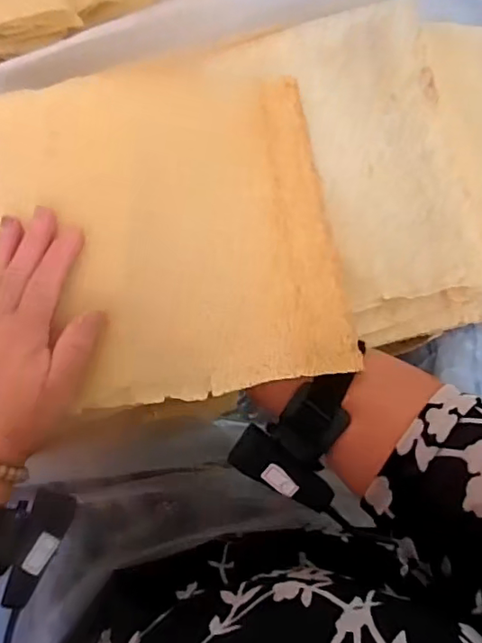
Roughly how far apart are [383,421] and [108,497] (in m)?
0.315

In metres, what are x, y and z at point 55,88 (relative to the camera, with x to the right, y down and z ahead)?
(-0.149, -0.187, 0.415)

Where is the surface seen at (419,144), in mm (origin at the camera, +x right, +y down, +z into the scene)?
(154, -153, 444)

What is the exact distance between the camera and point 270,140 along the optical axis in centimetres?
40.9

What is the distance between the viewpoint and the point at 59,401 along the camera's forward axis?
0.364 metres

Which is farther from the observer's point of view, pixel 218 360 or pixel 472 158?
pixel 472 158

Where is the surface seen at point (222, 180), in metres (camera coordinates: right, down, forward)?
(-0.013, -0.107, 0.393)

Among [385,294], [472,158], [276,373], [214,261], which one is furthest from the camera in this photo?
[472,158]

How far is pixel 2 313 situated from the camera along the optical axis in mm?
363

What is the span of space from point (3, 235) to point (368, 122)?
307 millimetres

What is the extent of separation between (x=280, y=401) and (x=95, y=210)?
0.191 meters

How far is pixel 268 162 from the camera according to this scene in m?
0.401

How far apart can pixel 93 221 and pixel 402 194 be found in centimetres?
25.1

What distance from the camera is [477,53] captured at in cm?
50.7

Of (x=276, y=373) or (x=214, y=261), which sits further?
(x=214, y=261)

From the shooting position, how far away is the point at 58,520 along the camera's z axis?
0.381 m

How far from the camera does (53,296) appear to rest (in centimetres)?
37.0

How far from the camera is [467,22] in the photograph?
0.498m

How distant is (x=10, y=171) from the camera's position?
41.0 cm

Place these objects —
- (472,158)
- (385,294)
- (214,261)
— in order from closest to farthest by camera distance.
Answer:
(214,261) < (385,294) < (472,158)

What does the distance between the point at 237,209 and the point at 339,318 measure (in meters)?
0.111

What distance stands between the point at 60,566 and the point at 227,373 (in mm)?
303

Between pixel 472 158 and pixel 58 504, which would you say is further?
pixel 472 158
